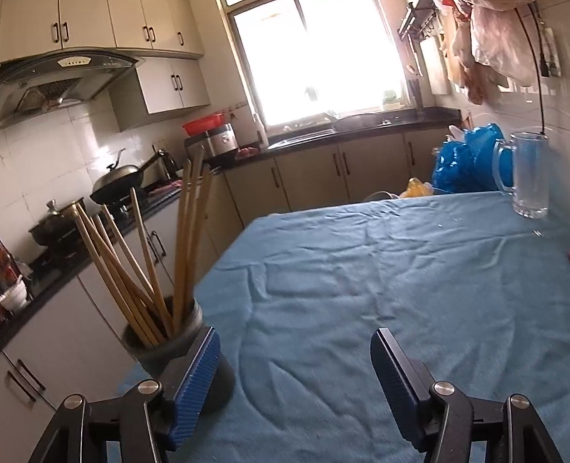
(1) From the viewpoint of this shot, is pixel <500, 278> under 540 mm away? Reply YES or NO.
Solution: YES
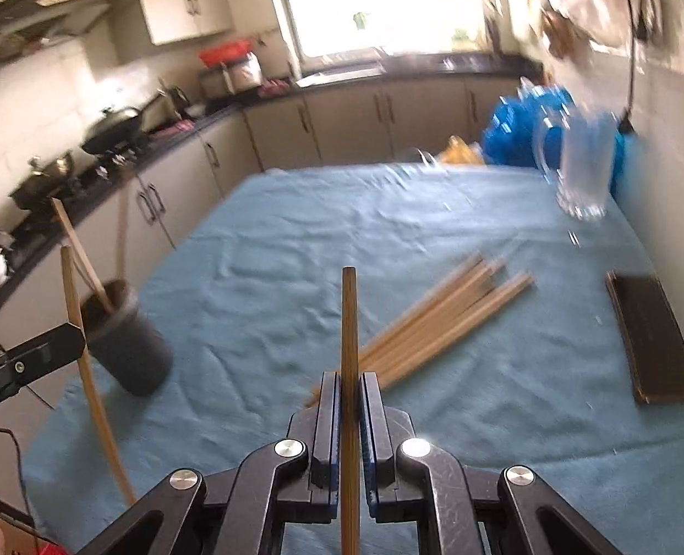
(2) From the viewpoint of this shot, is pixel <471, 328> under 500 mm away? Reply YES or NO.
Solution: YES
